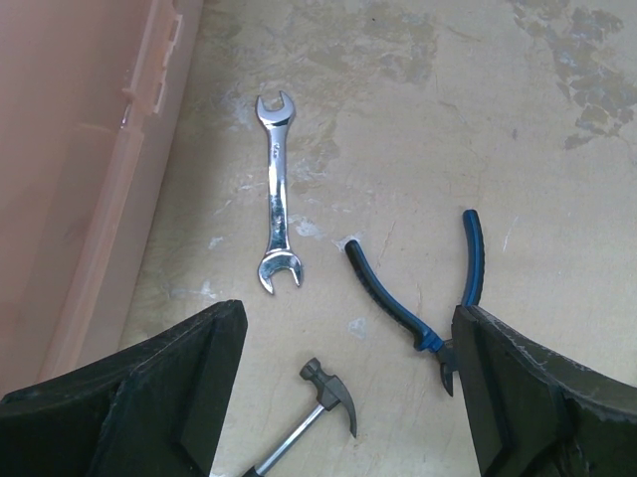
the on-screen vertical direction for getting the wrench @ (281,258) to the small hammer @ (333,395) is down
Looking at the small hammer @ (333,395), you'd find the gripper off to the right in this shot.
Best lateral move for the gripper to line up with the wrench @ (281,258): left.
